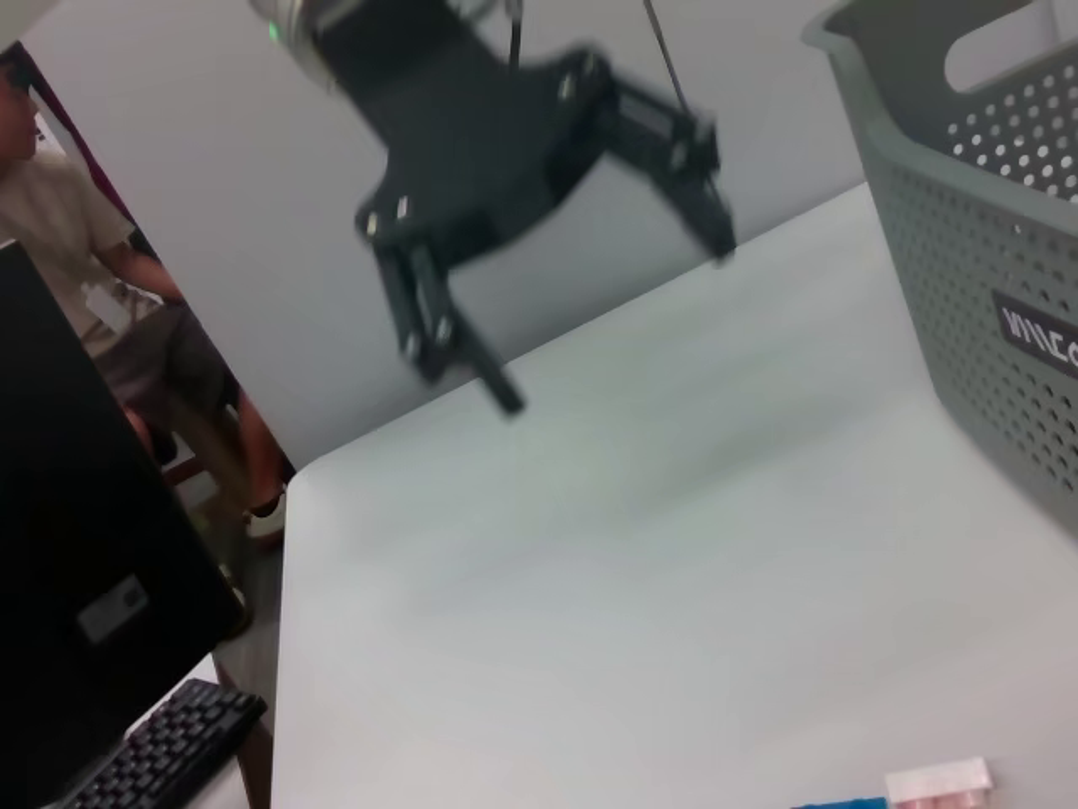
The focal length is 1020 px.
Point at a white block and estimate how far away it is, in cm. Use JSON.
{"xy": [935, 781], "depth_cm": 32.4}
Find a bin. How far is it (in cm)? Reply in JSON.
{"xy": [994, 253], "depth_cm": 34.2}
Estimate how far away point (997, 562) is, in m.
0.406
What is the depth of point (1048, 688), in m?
0.347
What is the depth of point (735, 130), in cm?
76.6
